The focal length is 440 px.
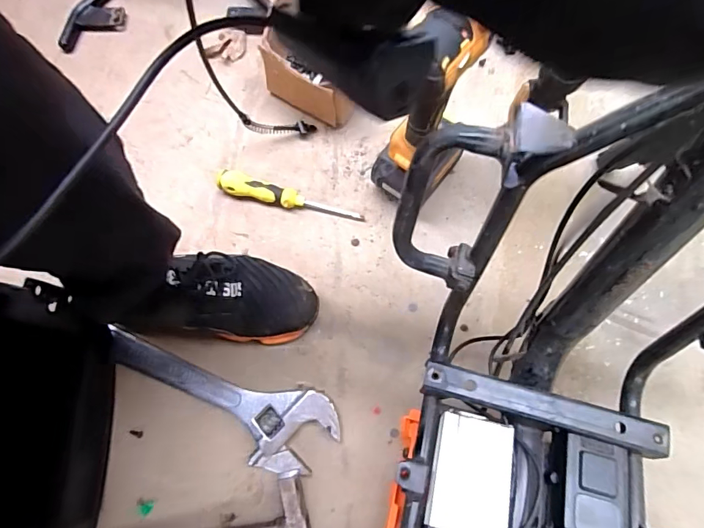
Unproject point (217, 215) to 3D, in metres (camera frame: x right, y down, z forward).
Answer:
(-0.187, -0.067, 0.614)

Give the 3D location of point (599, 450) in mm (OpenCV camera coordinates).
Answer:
(229, 173, 411)

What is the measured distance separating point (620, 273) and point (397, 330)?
0.936 feet

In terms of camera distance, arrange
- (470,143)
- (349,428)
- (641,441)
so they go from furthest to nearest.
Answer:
(349,428), (641,441), (470,143)

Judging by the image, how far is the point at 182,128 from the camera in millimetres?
645

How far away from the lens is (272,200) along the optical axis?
60.8 cm

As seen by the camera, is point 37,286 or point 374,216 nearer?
point 37,286

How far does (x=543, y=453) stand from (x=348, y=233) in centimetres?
34.4

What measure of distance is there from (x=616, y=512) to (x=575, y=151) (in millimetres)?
325

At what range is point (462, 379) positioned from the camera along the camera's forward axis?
17.01 inches

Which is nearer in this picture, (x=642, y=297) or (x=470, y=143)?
(x=470, y=143)

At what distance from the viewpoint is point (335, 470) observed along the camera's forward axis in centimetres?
52.9

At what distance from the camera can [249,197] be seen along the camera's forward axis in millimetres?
617

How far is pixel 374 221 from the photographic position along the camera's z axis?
60.9cm

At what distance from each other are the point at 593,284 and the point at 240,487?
1.452 feet

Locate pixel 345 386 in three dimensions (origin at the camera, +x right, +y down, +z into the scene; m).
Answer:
(-0.008, 0.152, 0.548)

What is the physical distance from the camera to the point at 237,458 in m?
0.536

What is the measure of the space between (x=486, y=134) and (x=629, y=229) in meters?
0.126

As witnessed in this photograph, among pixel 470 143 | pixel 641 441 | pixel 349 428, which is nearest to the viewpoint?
pixel 470 143

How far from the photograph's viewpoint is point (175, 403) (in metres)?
0.550

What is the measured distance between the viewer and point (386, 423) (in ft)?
1.770

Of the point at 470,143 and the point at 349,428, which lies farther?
the point at 349,428

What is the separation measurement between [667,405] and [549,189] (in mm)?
308
